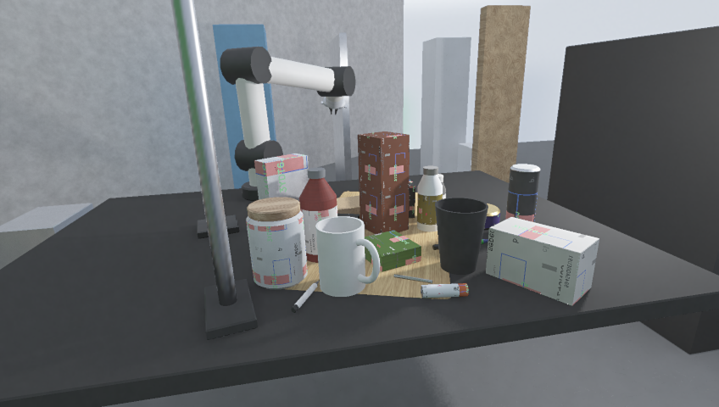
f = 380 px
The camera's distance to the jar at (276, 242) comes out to 55 cm.
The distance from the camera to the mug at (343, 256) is 54 cm.
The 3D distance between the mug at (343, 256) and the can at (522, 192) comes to 39 cm.
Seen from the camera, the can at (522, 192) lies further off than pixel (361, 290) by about 15 cm.
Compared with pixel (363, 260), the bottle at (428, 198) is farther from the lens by 20 cm.
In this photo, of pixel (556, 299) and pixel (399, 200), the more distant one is pixel (399, 200).
